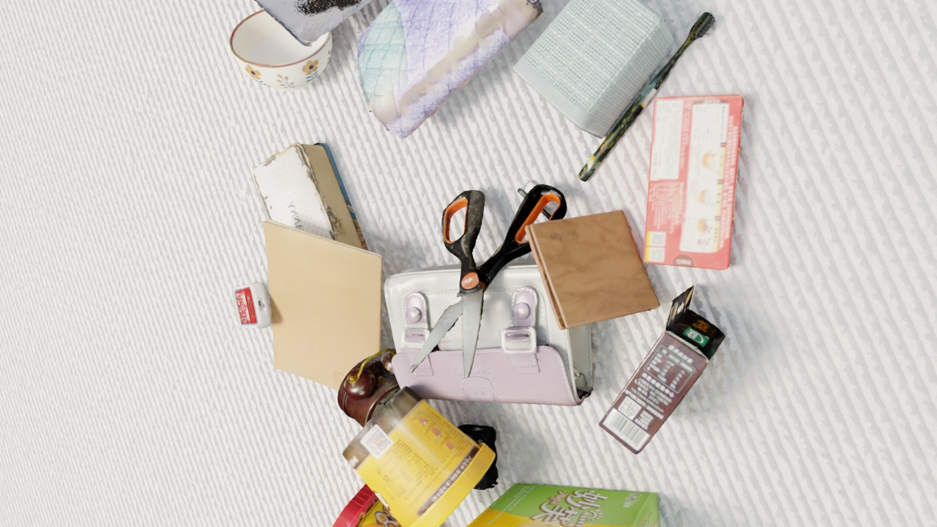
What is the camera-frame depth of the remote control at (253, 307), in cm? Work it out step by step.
Edge pixels: (256, 282), (256, 327)
Real size parallel to the image plane ≈ 5.6 cm
Apparent size = 327 - 282 = 45 px
Focal length ≈ 670 px
Depth = focal length · real size / apparent size = 670 · 5.6 / 45 = 83.4 cm
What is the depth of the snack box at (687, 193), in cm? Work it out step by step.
Edge pixels: (701, 95), (688, 266)
Real size parallel to the image plane ≈ 15.5 cm
Apparent size = √((701 - 688)² + (266 - 95)²) = 171 px
Depth = focal length · real size / apparent size = 670 · 15.5 / 171 = 60.7 cm
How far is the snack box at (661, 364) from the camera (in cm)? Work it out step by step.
Edge pixels: (694, 286), (605, 430)
Real size parallel to the image plane ≈ 14.8 cm
Apparent size = √((694 - 605)² + (430 - 286)²) = 169 px
Depth = focal length · real size / apparent size = 670 · 14.8 / 169 = 58.7 cm
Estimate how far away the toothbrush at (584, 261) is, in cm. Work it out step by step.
Edge pixels: (553, 210), (595, 323)
Real size parallel to the image plane ≈ 11.9 cm
Apparent size = √((595 - 553)² + (323 - 210)²) = 121 px
Depth = focal length · real size / apparent size = 670 · 11.9 / 121 = 65.9 cm
